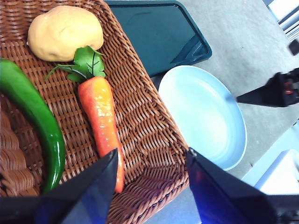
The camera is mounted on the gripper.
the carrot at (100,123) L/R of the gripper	Left.
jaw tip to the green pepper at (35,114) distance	15.4 centimetres.
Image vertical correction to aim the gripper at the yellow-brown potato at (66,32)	Up.
